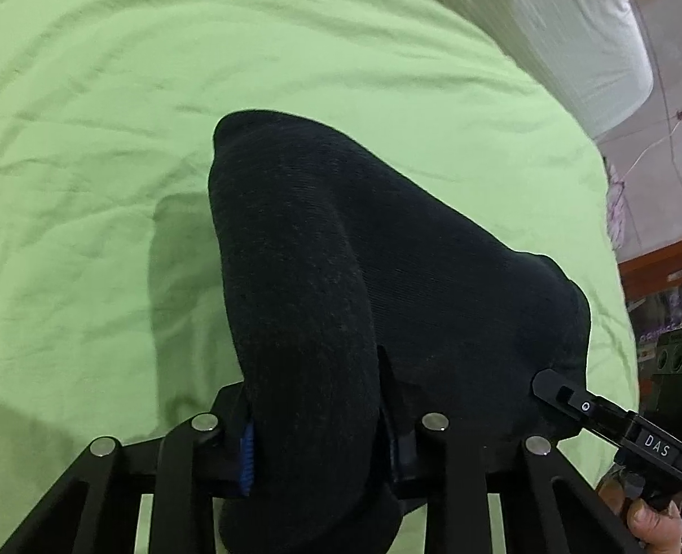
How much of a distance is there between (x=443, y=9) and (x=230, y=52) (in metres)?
0.327

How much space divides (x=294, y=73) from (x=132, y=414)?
0.222 m

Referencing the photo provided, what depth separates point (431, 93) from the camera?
0.295 m

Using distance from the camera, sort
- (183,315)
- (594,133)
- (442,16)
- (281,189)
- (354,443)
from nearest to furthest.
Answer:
(354,443) < (281,189) < (183,315) < (442,16) < (594,133)

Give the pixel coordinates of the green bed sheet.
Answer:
(45, 114)

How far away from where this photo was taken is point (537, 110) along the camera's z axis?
0.458 m

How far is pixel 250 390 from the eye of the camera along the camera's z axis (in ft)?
0.285

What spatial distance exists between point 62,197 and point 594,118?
985 millimetres

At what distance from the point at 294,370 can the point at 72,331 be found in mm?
106

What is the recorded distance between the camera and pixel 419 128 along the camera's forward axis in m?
0.271

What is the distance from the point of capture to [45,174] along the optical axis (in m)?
0.113

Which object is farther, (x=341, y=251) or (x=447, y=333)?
(x=447, y=333)

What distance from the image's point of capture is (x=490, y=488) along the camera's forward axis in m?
0.066

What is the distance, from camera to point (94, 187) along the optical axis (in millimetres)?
128

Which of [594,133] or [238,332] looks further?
[594,133]

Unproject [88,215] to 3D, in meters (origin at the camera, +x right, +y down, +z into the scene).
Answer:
(-0.115, -0.027, 0.126)

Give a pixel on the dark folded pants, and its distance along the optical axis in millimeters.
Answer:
(327, 238), 102 millimeters

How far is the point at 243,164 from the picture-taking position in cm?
10.8

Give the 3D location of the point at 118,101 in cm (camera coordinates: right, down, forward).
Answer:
(-11.6, -9.2, 13.7)
